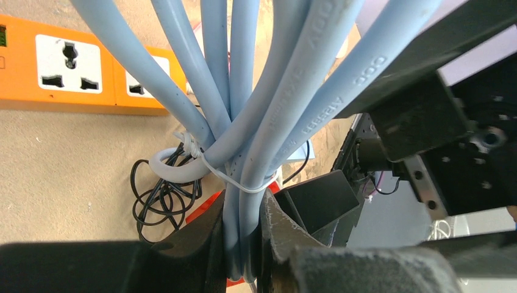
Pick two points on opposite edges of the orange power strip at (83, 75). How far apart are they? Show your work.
Real size ≈ 5.4 cm
Opposite edges: (82, 111), (85, 33)
Size in the image = √((85 - 82)² + (111 - 33)²) = 78 px
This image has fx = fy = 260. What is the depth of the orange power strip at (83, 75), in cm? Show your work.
Distance from the camera = focal length × real size / size in the image = 260 × 5.4 / 78 = 18.0 cm
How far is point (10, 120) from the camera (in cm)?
17.1
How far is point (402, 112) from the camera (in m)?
0.167
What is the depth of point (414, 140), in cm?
16.5
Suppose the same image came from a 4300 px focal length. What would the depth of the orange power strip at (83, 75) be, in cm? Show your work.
Distance from the camera = focal length × real size / size in the image = 4300 × 5.4 / 78 = 297.7 cm
